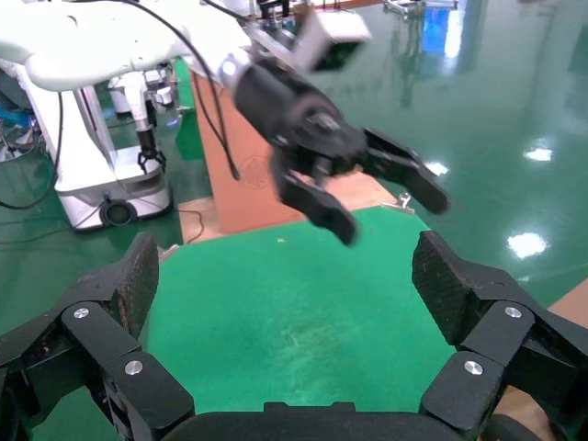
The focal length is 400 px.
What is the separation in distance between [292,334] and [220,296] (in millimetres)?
163

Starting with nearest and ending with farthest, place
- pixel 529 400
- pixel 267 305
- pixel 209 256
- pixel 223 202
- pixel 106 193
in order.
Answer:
1. pixel 529 400
2. pixel 267 305
3. pixel 209 256
4. pixel 223 202
5. pixel 106 193

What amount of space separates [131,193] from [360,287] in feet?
5.86

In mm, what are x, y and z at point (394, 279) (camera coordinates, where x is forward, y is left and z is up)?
(764, -186, -111)

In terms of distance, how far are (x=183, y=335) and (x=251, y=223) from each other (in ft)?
3.94

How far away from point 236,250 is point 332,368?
0.35 metres

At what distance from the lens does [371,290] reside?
0.74m

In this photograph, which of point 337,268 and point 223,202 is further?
point 223,202

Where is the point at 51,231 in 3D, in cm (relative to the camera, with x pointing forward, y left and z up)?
(229.5, 145.9, -6.9)

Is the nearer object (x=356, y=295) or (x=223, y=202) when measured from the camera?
(x=356, y=295)

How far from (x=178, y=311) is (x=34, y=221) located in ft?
7.23

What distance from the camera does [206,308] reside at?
0.71 m

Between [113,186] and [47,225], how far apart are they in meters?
0.62

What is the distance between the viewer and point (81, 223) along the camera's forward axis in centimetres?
216.2

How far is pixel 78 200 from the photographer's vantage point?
6.830 feet

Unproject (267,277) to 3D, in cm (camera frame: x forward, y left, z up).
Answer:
(77.9, 5.3, -11.2)

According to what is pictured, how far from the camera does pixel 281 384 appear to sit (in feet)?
1.92

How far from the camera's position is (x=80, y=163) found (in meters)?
2.00

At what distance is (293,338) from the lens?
65.5 cm

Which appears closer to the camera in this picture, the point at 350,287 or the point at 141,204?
the point at 350,287

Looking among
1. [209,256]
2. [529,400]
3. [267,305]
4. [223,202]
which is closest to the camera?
[529,400]

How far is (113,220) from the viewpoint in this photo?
2216 mm

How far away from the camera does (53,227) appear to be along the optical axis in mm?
2331
